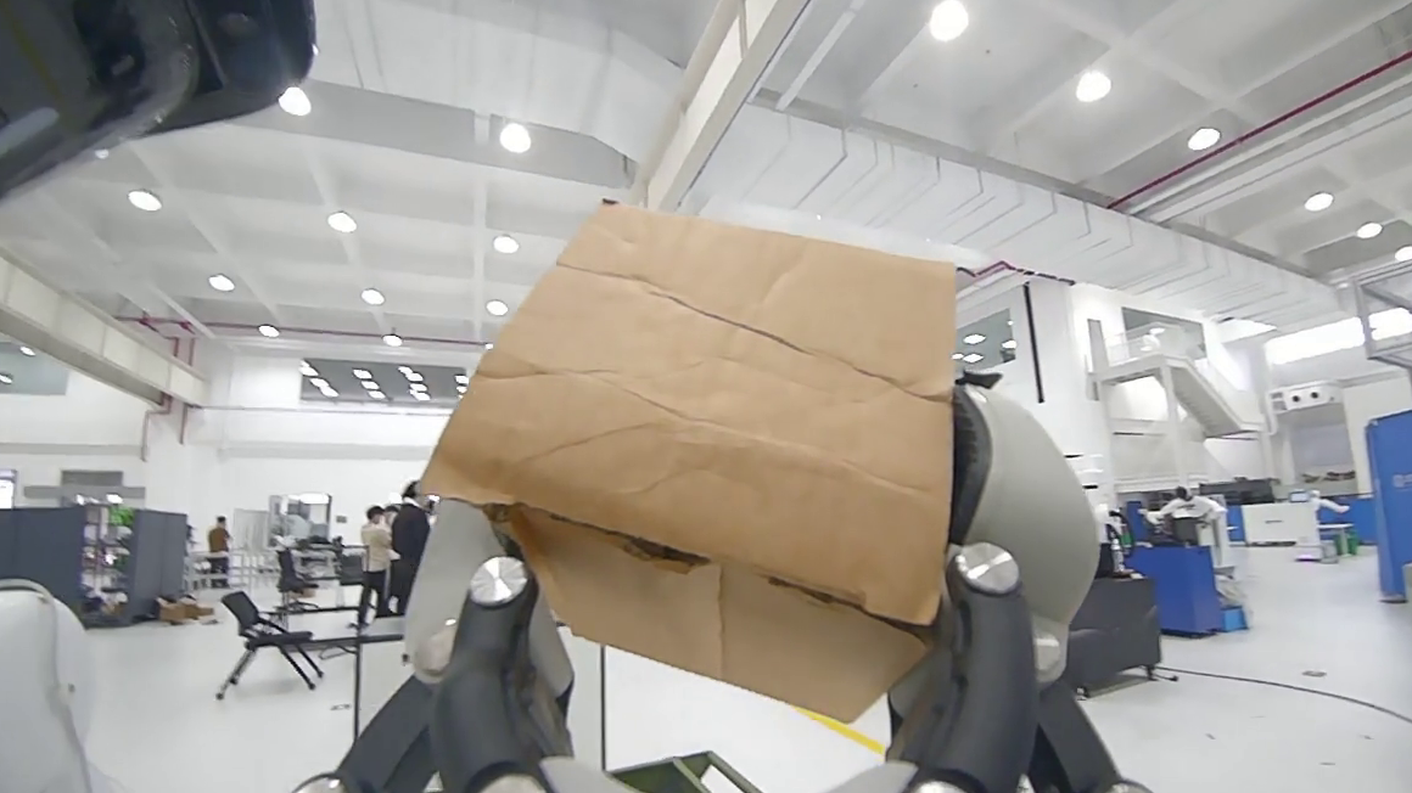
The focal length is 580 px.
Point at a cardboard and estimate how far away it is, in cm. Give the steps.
Location: (707, 427)
Edge pixels: (483, 359), (947, 509)
Size in pixels = sqrt((947 - 483)**2 + (509 - 359)**2) = 488 px
True size ~ 8.0 cm
Distance from the camera = focal length * true size / size in pixels = 580 * 8.0 / 488 = 9.5 cm
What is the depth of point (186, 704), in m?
3.962
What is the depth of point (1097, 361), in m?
7.447
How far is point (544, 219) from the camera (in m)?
5.863
